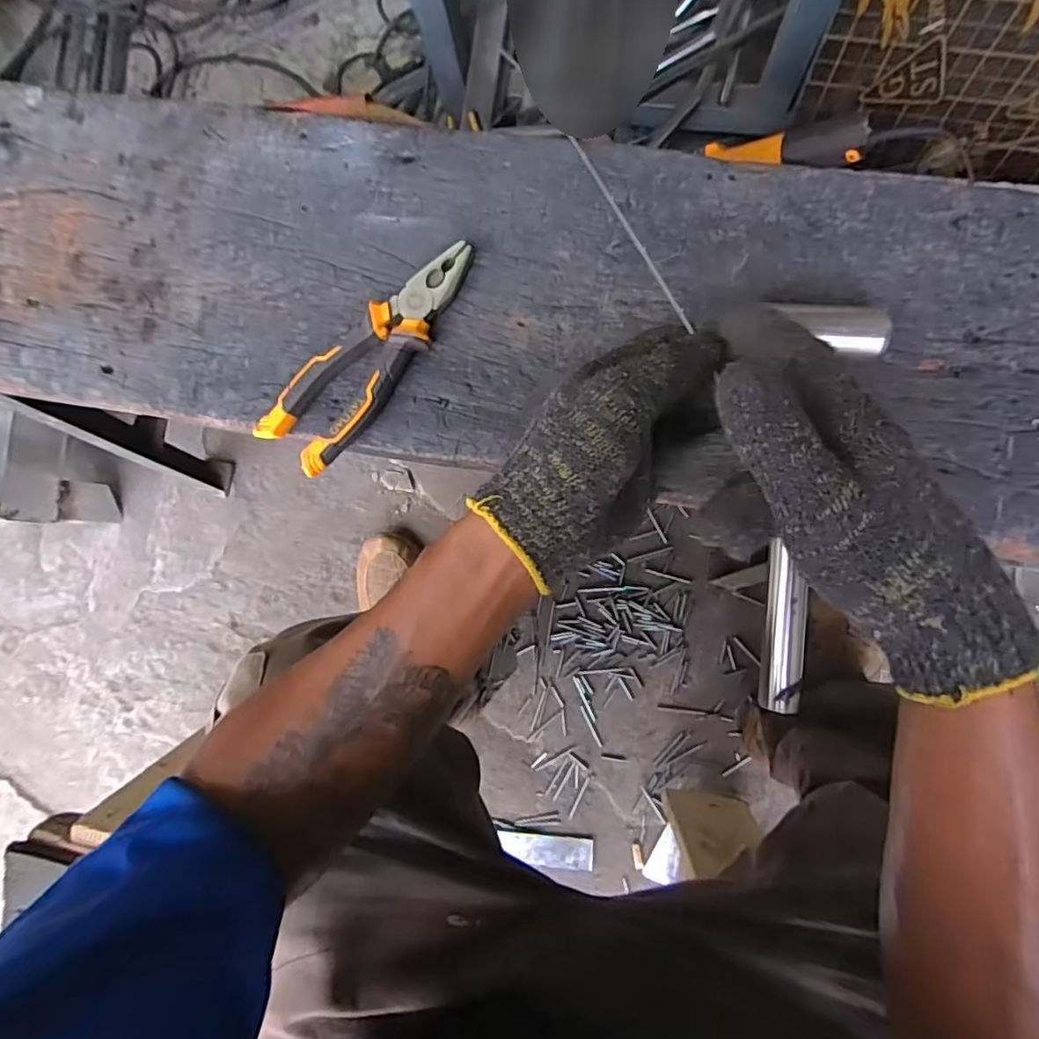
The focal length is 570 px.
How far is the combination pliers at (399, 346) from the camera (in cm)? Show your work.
Opposite edges: (473, 260), (299, 459)
Real span across the line of sight ≈ 18.8 cm
Span in pixels = √((473 - 299)² + (459 - 260)²) = 264 px
Depth = focal length · real span / span in pixels = 570 · 18.8 / 264 = 40.6 cm
